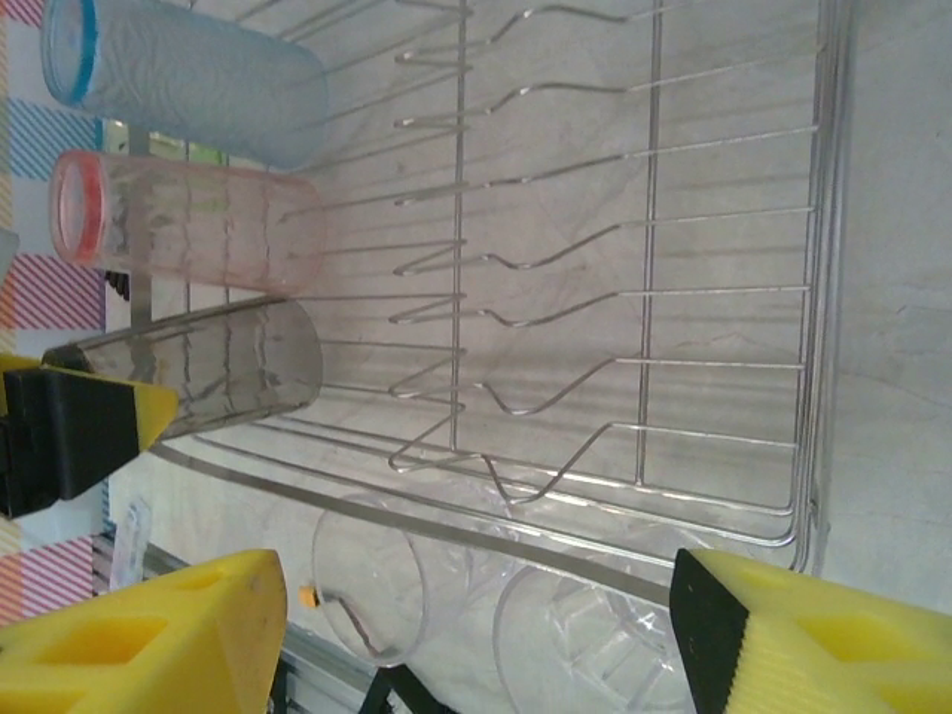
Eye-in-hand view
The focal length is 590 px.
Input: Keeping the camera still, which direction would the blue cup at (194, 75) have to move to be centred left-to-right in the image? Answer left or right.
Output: right
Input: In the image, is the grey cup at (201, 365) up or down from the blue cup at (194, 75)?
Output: down
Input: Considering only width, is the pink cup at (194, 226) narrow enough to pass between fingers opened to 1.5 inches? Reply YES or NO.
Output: NO.
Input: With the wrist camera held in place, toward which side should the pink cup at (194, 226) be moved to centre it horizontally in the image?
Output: right
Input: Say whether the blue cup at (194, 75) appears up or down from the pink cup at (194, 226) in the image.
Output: up
